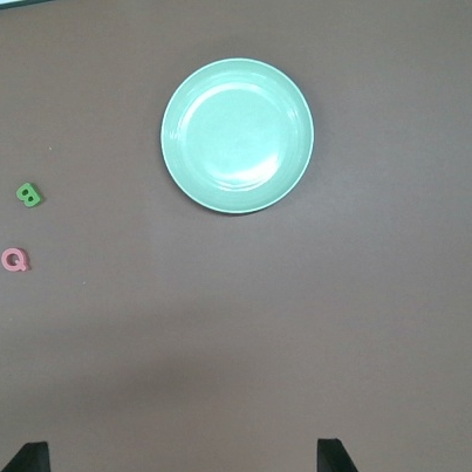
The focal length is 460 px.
Edge to edge, how wide is the pale mint green plate? Roughly is fine.
198 mm
